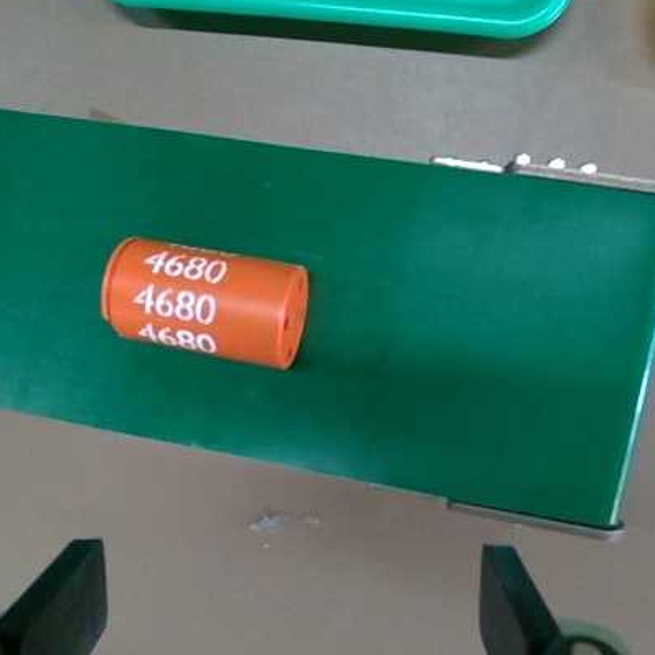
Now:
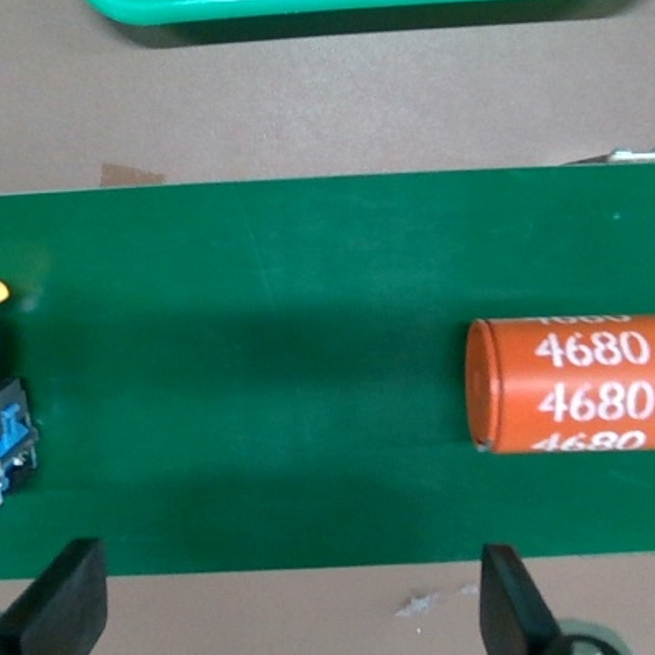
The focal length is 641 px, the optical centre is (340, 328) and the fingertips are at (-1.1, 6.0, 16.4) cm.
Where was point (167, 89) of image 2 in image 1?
[148, 60]
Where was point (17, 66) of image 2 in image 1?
[44, 25]
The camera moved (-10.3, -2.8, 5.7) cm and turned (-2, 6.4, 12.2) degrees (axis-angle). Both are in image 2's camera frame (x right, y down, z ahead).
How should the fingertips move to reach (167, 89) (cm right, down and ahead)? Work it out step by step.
In image 1: (148, 60)
Lens distortion: small
Corrected for the turn = (148, 60) rotated by (2, -6.4, -12.2) degrees = (5, 78)
Parallax in x = 5 - 167 = -162 px
Pixels from centre = 5 - 340 = -335 px
Depth = (focal length * move right - pixels from centre * move ahead) / parallax = (641 * (-10.3) - (-335) * 5.7) / (-162) = (-6602.3 - (-1909.5)) / (-162) = -4692.8 / (-162) = 29.0 cm
Right of the camera = (x - centre x) * depth / focal length = (167 - 340) * 29.0 / 641 = -7.8 cm
Down from the camera = (y - centre y) * depth / focal length = (89 - 328) * 29.0 / 641 = -10.8 cm
From the fingertips = (right, down, depth) - fingertips = (-7.8, -10.8, 29.0) - (-1.1, 6.0, 16.4) = (-6.7, -16.8, 12.6) cm
Would the fingertips close on that exact spot? no
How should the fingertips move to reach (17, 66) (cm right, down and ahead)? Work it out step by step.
In image 1: (44, 25)
Lens distortion: small
Corrected for the turn = (44, 25) rotated by (2, -6.4, -12.2) degrees = (-120, 59)
Parallax in x = -120 - 17 = -137 px
Pixels from centre = -120 - 340 = -460 px
Depth = (focal length * move right - pixels from centre * move ahead) / parallax = (641 * (-10.3) - (-460) * 5.7) / (-137) = (-6602.3 - (-2622)) / (-137) = -3980.3 / (-137) = 29.1 cm
Right of the camera: about -14.9 cm
Down from the camera: about -12.0 cm
From the fingertips = (right, down, depth) - fingertips = (-14.9, -12.0, 29.1) - (-1.1, 6.0, 16.4) = (-13.8, -18.0, 12.7) cm
Would the fingertips close on that exact spot? no
